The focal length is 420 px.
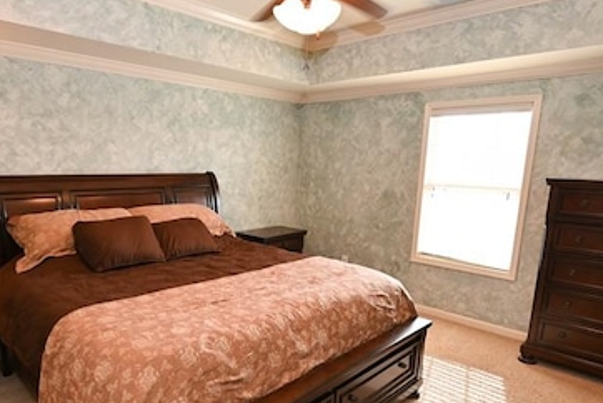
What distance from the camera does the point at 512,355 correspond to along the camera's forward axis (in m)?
3.44

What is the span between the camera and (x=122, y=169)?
3.50m

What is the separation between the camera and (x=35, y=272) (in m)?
2.42

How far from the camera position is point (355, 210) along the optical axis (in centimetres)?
477

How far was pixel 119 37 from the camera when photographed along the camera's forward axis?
2.95 m

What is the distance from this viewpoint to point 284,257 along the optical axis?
3.07 m

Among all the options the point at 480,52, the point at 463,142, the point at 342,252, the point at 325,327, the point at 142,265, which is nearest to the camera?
the point at 325,327

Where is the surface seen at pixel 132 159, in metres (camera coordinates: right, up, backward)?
(-1.47, 0.35, -3.57)

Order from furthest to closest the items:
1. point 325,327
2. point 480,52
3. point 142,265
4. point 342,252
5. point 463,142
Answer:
1. point 342,252
2. point 463,142
3. point 480,52
4. point 142,265
5. point 325,327

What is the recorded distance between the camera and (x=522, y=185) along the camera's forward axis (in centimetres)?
374

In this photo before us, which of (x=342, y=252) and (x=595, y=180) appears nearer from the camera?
(x=595, y=180)

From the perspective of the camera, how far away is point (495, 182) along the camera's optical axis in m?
3.95

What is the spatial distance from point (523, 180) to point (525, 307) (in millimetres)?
1070

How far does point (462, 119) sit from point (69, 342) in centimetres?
368

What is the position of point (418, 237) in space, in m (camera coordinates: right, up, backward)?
(1.14, -0.39, -4.34)

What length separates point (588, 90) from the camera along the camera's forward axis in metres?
3.44

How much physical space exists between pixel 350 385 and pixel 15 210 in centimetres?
252

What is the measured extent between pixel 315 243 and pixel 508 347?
2.30 m

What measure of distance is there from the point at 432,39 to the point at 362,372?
8.95ft

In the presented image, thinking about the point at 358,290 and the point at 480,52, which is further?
the point at 480,52

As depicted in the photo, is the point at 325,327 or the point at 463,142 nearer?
the point at 325,327

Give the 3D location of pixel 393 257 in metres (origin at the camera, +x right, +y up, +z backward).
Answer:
(0.94, -0.61, -4.50)

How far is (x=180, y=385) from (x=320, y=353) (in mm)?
787
